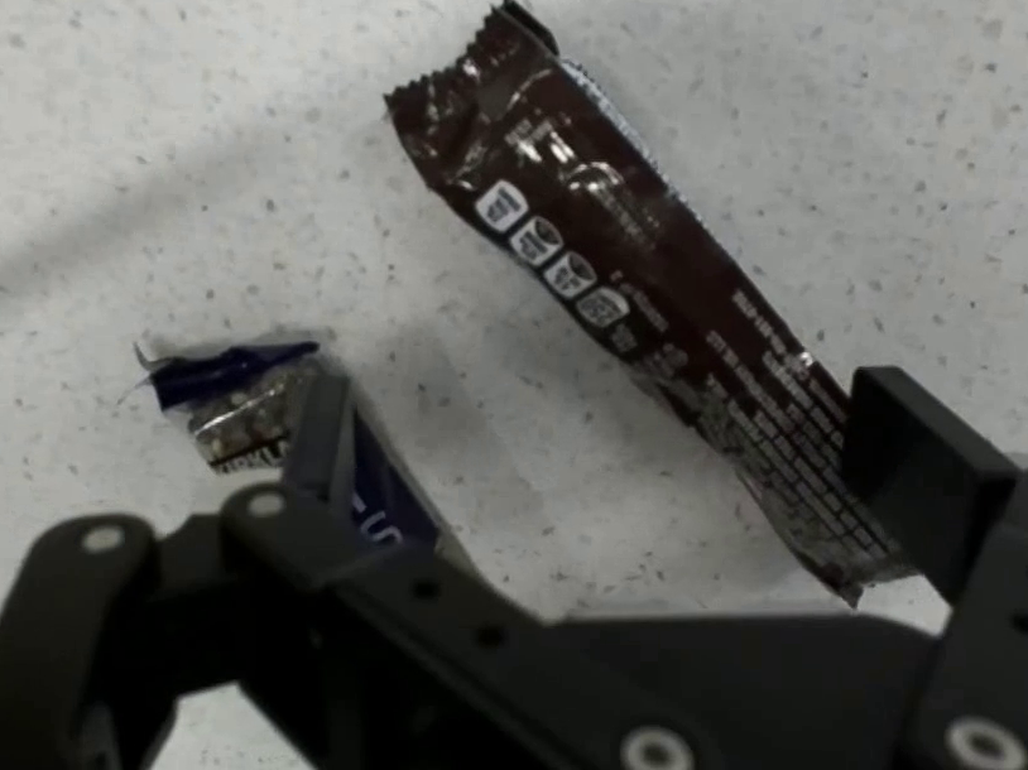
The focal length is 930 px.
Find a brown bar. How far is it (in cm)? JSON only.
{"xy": [652, 297], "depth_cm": 15.8}
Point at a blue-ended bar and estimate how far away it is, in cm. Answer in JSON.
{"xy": [241, 410], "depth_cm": 20.0}
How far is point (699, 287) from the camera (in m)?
0.16
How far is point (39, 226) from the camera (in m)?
0.20
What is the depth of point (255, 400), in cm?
19.8
